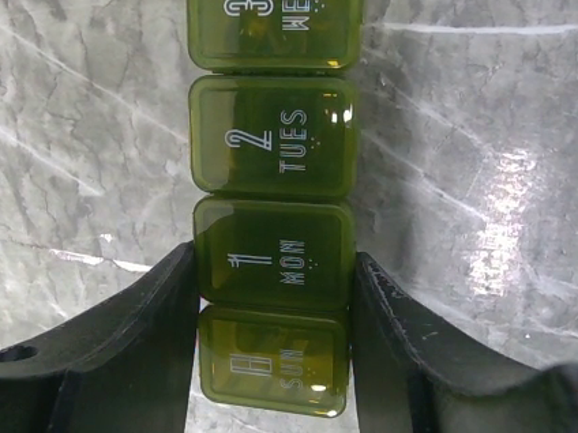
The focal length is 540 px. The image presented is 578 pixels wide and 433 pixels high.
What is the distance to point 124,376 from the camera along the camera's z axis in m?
0.081

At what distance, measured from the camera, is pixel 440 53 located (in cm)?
13.7

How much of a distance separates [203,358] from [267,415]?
4.5 centimetres

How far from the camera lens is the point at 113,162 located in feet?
0.526

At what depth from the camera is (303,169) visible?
4.88 inches

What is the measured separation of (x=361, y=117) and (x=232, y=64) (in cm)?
4.1

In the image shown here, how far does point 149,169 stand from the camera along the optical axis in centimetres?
15.9

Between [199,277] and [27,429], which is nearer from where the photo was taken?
[27,429]

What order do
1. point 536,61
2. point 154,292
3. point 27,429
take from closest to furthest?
point 27,429 → point 154,292 → point 536,61

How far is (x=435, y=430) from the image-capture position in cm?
5.7

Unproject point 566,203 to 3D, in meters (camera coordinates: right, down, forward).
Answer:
(0.075, -0.003, 0.141)

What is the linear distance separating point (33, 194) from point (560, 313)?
6.37 inches

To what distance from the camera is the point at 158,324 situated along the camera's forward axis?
9.9 centimetres

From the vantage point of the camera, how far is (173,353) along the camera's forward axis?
110 mm

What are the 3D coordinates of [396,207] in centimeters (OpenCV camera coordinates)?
(3.0, -0.3, 14.9)

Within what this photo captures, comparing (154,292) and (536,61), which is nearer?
(154,292)

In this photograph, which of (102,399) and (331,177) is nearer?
(102,399)

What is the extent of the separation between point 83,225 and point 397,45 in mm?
108

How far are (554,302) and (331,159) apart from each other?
0.080 m

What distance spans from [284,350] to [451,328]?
0.056m

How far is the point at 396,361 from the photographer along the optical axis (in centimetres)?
7.6

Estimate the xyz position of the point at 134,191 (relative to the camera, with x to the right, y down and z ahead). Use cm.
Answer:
(-4.7, -0.8, 16.2)

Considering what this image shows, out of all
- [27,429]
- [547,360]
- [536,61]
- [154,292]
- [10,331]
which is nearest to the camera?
[27,429]
